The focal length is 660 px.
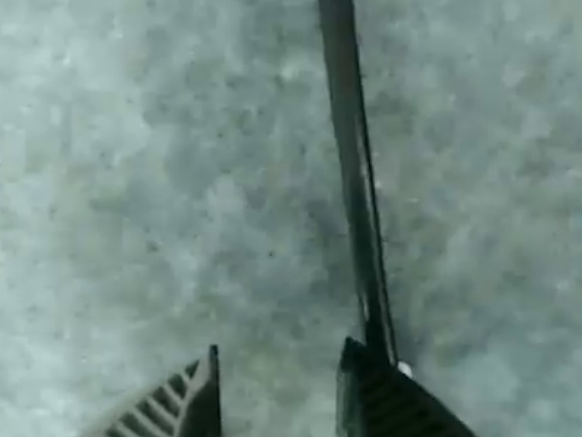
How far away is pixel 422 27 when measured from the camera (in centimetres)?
11.1

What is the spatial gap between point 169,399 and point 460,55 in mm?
74

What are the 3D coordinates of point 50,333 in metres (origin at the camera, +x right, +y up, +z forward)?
(-0.056, -0.027, 0.153)

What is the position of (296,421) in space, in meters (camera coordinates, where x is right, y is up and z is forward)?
(0.001, -0.043, 0.138)

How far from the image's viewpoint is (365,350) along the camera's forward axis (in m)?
0.123

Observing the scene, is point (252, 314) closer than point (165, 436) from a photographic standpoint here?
No

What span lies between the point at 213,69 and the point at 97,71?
0.025 meters

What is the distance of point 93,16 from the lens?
13.2 centimetres

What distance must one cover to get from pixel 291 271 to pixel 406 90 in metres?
0.041

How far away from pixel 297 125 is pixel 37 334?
0.081m

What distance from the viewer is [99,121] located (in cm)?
13.7

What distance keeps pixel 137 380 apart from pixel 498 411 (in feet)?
0.256

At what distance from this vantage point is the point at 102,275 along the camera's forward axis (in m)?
0.145

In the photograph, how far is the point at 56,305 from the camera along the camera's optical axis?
0.151m

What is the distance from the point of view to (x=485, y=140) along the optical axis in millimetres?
111

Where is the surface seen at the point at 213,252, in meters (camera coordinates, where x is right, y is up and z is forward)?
(-0.016, -0.007, 0.135)

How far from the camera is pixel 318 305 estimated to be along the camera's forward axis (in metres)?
0.130

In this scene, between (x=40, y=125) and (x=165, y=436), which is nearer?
(x=165, y=436)

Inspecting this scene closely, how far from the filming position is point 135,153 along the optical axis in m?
0.136
